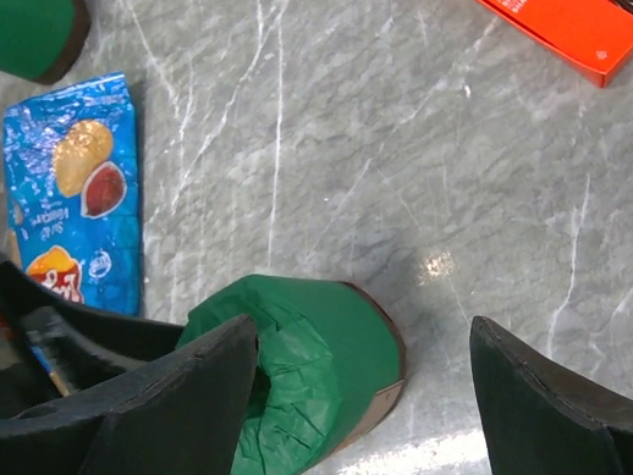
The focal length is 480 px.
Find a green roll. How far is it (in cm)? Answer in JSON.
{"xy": [329, 376], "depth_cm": 24.1}
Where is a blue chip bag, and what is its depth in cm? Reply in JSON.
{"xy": [69, 143], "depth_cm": 46.4}
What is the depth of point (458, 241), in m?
0.328
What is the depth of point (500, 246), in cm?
31.7
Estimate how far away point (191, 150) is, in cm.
42.9
